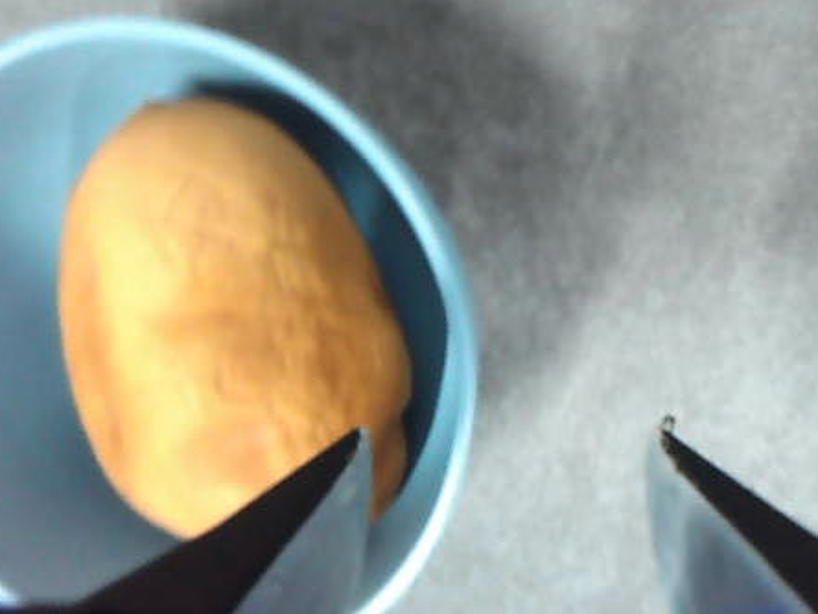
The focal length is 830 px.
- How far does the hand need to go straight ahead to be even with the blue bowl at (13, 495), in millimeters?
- 37 mm in the pointing direction.
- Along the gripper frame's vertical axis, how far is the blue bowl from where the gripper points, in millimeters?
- Jog 34 mm down.
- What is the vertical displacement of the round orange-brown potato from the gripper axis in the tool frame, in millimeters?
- Offset is 11 mm up.
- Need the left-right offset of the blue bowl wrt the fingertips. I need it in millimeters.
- Estimate: 109 mm left.
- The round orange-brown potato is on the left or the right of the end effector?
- Left, I think.
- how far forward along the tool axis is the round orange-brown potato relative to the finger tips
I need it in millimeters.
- I'd say 23 mm.
